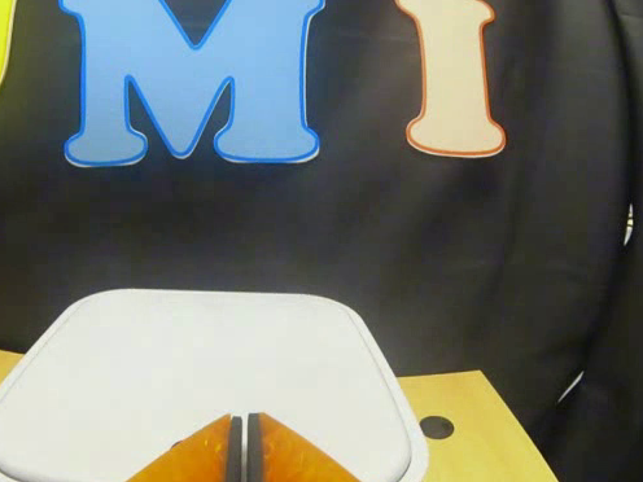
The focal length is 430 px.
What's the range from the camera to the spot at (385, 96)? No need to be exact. It's roughly 522 millimetres from the lens.
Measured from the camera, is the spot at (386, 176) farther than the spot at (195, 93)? yes
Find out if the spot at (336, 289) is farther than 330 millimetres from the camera yes
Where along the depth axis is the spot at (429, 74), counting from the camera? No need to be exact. Roughly 523 millimetres.
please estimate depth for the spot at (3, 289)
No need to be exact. The depth is 488 millimetres.
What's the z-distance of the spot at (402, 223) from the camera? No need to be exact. 584 millimetres or so.
